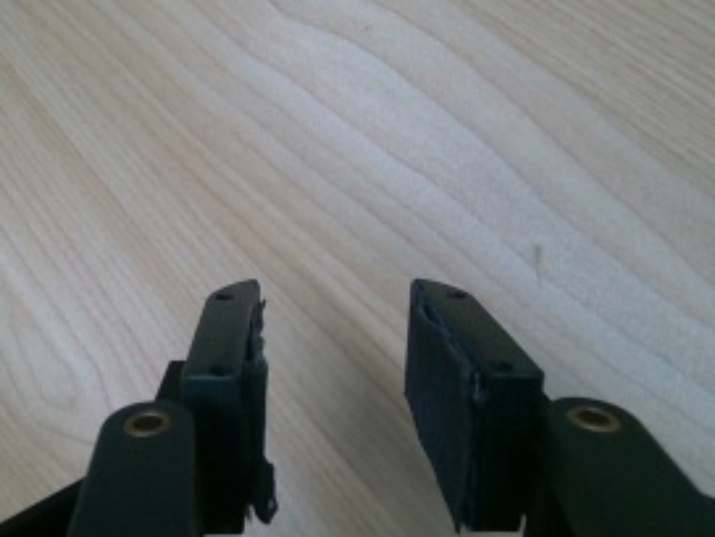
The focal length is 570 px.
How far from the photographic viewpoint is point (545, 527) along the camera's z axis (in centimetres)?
6.9

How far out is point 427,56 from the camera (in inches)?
6.11

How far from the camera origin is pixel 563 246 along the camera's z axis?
0.14m

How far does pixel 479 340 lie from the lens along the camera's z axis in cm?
7.9

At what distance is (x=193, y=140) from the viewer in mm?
152

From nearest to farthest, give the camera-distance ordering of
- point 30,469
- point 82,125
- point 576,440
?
1. point 576,440
2. point 30,469
3. point 82,125

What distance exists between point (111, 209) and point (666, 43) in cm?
14.6

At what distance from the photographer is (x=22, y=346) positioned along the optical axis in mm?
136

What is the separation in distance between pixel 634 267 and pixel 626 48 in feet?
0.19

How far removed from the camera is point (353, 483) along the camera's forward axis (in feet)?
0.41

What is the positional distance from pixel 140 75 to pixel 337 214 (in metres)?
0.07

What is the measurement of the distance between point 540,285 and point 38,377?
0.404ft

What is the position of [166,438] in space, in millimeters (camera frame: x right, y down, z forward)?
(-22, 20, 63)

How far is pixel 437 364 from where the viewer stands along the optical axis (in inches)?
3.30

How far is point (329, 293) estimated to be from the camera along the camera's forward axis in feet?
0.45

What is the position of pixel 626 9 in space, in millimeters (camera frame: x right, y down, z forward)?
(67, -65, 155)

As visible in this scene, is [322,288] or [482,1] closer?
[322,288]

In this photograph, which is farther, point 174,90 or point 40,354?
point 174,90

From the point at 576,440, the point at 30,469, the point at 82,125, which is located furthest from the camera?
the point at 82,125

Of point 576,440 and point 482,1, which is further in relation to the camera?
point 482,1

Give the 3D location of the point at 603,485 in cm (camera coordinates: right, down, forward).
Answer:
(2.5, 2.2, 6.0)

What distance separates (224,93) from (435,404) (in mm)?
108

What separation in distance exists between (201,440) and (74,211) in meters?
0.10
